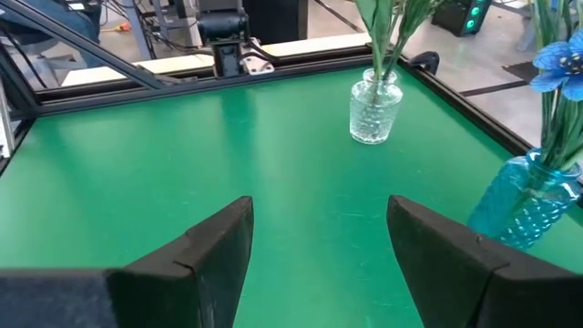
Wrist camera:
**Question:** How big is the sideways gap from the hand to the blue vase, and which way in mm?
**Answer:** Best guess: 184 mm right.

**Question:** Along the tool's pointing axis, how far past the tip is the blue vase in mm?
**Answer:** About 113 mm, forward only.

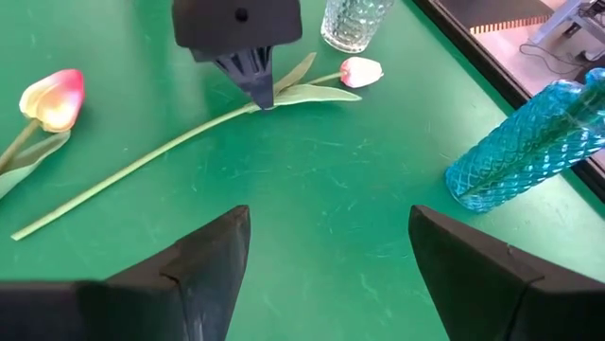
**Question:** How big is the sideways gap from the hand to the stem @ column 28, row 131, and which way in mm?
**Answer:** Best guess: 191 mm left.

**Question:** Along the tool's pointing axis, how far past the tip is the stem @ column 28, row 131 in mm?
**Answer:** About 100 mm, forward only.

